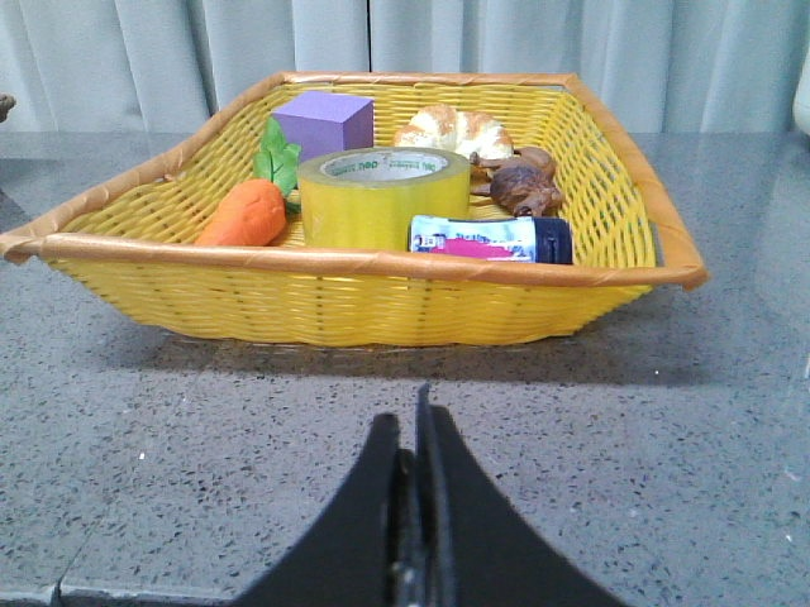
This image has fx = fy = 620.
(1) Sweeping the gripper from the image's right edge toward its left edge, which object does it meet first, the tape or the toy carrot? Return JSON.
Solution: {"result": "the tape"}
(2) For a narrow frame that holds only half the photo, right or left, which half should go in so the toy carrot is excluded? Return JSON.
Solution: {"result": "right"}
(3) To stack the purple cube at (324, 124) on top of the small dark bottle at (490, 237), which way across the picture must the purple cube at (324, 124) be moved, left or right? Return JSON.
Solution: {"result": "right"}
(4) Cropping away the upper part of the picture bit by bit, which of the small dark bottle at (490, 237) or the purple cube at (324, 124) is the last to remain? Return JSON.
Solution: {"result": "the small dark bottle"}
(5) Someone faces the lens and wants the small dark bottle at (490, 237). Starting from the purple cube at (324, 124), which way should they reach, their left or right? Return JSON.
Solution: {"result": "left"}
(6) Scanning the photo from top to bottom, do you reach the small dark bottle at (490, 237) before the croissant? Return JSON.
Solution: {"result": "no"}
